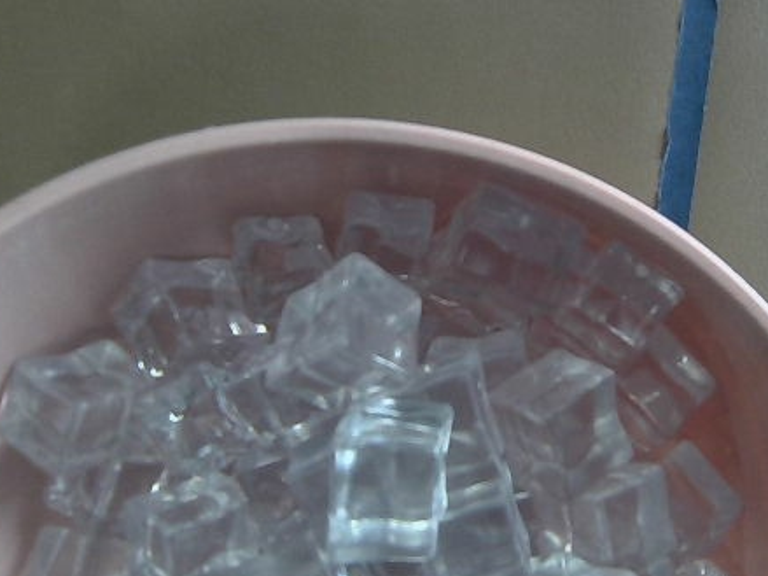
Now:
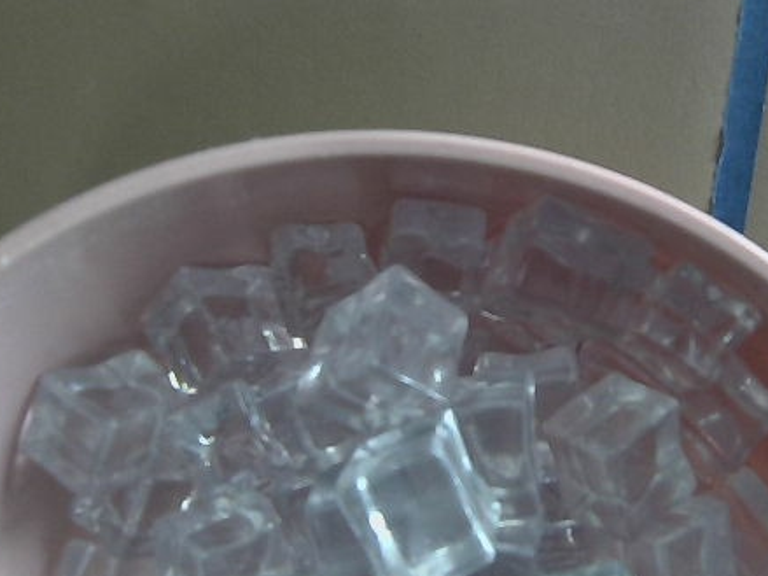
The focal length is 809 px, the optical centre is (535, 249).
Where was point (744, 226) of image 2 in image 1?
[688, 219]
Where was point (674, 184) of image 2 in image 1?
[621, 181]
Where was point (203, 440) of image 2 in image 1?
[173, 417]
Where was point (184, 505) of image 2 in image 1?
[154, 488]
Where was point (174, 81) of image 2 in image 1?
[144, 87]
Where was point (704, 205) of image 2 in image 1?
[647, 198]
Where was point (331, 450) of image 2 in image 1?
[298, 428]
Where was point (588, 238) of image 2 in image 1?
[528, 224]
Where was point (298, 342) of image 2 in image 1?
[261, 328]
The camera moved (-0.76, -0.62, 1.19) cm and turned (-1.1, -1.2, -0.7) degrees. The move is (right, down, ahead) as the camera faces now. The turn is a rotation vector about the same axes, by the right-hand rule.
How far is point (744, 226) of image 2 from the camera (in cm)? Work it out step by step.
Same point in image 1: (688, 219)
Lens distortion: small
Without the rotation = (688, 219) rotated by (1.1, 1.2, 0.7) degrees = (706, 205)
Disparity in x = 706 - 744 = -38 px
Pixels from centre = 706 - 535 = 171 px
Depth = (focal length * move right - pixels from centre * move ahead) / disparity = (809 * (-0.76) - 171 * 1.19) / (-38) = (-614.84 - 203.49) / (-38) = -818.33 / (-38) = 21.5 cm
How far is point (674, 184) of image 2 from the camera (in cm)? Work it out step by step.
Same point in image 1: (621, 181)
Lens distortion: small
Without the rotation = (621, 181) rotated by (1.1, 1.2, 0.7) degrees = (639, 166)
Disparity in x = 639 - 674 = -35 px
Pixels from centre = 639 - 535 = 104 px
Depth = (focal length * move right - pixels from centre * move ahead) / disparity = (809 * (-0.76) - 104 * 1.19) / (-35) = (-614.84 - 123.76) / (-35) = -738.6 / (-35) = 21.1 cm
